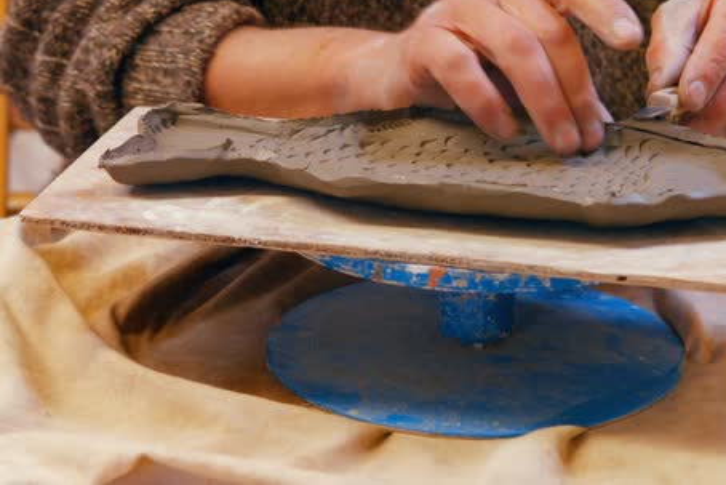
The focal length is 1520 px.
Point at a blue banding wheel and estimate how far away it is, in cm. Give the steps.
Location: (472, 383)
Edge pixels: (267, 357), (680, 364)
Size in the image = sqrt((680 - 267)^2 + (364 - 357)^2) = 413 px
True size: about 21.8 cm
Distance from the camera = focal length * true size / size in the image = 1520 * 21.8 / 413 = 80.2 cm
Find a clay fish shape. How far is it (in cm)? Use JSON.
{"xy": [470, 168], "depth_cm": 75.3}
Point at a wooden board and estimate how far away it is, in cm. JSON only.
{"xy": [475, 244], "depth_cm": 70.1}
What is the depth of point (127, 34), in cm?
96.0
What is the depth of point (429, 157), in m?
0.769
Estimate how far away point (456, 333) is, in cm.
82.2
